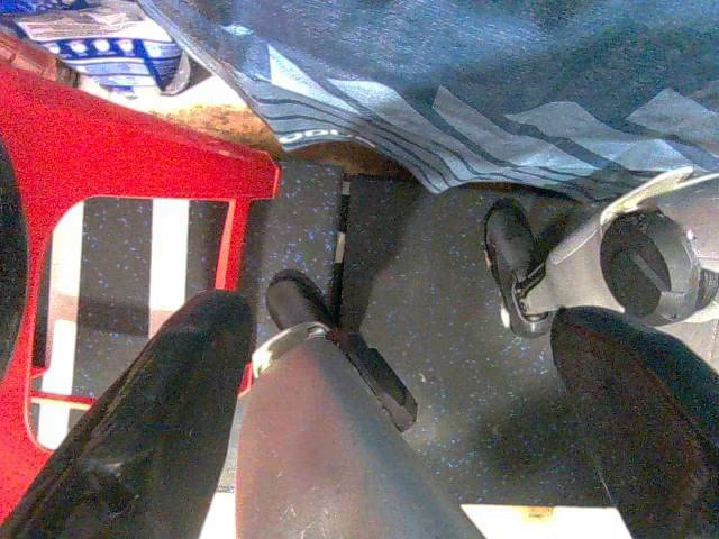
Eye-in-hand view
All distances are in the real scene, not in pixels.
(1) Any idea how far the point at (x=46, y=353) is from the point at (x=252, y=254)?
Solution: 12.2 inches.
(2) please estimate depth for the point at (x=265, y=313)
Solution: 25.2 inches.
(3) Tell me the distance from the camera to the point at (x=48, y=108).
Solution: 8.9 inches.
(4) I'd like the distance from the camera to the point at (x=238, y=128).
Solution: 27.1 inches.
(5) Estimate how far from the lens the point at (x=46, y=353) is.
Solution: 24.4 inches.
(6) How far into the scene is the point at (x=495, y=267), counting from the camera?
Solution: 23.6 inches.
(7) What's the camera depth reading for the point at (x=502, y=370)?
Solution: 27.1 inches.
